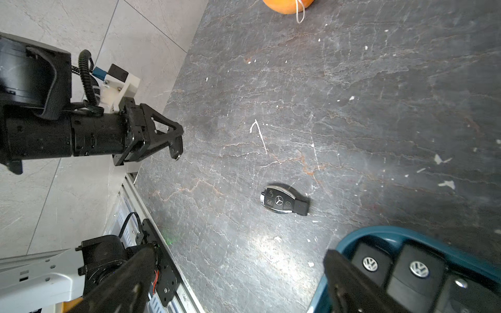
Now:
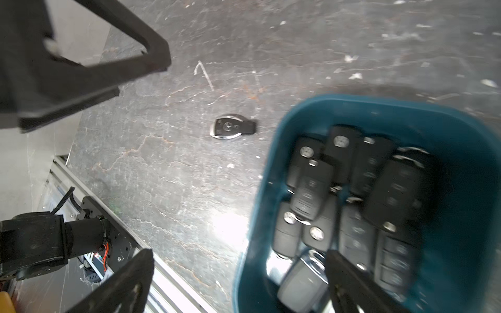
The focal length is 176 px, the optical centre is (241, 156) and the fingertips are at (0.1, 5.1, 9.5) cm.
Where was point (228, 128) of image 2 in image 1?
[279, 202]
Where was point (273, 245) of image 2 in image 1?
out of view
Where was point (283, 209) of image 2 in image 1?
out of view
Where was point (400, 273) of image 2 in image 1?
out of view
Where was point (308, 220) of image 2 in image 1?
out of view
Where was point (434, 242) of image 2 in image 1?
out of view
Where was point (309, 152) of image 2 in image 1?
[374, 267]
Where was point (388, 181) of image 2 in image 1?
out of view
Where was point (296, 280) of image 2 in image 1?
out of view
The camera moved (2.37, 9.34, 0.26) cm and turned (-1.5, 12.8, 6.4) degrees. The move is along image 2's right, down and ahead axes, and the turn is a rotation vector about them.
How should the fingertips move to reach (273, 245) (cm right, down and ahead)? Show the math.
Same point in image 1: out of view, so can't triangulate
Depth by eye ~ 21.8 cm
Right of the camera ~ 4.0 cm
Down from the camera ~ 10.3 cm
From the fingertips = (right, down, depth) - fingertips = (4.0, 10.3, 21.8) - (0.1, 5.1, 9.5) = (3.9, 5.2, 12.3) cm
Would closing now pinch that exact spot? no
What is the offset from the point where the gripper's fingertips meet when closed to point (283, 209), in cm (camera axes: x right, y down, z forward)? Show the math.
Same point in image 1: out of view, so can't triangulate
Depth by eye ~ 21.8 cm
Right of the camera ~ 5.2 cm
Down from the camera ~ 6.1 cm
From the fingertips = (right, down, depth) - fingertips = (5.2, 6.1, 21.8) - (0.1, 5.1, 9.5) = (5.1, 1.0, 12.3) cm
Would closing now pinch that exact spot? no
